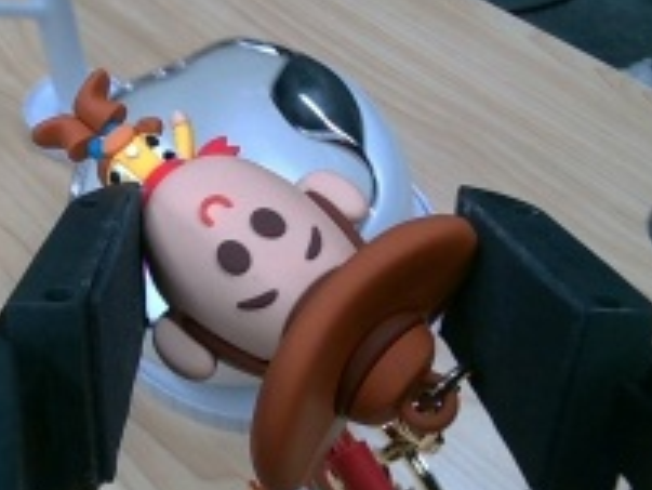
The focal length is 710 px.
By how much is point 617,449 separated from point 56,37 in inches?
12.77

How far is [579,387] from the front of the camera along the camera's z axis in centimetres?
7.9

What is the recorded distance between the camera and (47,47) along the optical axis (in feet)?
1.107

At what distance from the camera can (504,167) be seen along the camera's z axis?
39.5cm

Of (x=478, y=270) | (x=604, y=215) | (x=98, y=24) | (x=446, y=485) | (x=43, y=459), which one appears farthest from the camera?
(x=98, y=24)

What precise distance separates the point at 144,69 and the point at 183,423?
0.227 metres

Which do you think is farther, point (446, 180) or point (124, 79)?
point (124, 79)

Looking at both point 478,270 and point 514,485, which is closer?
point 478,270

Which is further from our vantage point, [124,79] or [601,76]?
[601,76]

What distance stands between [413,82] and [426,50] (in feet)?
0.103

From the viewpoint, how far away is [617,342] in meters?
0.078

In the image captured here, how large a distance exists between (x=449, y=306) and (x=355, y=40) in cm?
36.8

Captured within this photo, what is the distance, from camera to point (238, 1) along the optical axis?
1.526ft

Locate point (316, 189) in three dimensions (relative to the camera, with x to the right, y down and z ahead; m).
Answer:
(-0.002, -0.010, 0.123)

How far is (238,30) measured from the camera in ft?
1.467

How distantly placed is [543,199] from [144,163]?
298mm

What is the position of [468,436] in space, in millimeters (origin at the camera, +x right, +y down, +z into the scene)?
(58, 79, 306)

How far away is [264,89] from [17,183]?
18.3 cm

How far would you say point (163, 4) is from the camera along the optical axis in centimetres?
45.8

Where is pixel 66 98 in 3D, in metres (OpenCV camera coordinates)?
(-0.141, -0.079, 0.365)

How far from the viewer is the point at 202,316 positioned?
0.101 meters

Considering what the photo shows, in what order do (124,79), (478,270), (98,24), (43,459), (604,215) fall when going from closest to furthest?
1. (43,459)
2. (478,270)
3. (604,215)
4. (124,79)
5. (98,24)

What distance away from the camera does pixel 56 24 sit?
1.066ft
